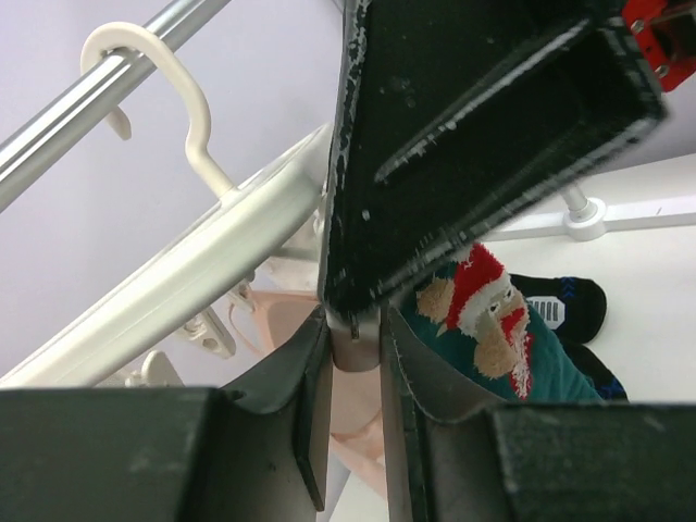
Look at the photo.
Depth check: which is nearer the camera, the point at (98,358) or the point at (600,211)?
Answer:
the point at (98,358)
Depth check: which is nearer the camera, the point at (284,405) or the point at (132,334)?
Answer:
the point at (284,405)
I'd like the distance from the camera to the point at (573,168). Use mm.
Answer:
84 millimeters
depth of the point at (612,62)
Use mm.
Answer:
73 millimeters
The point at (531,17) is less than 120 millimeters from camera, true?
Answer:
yes
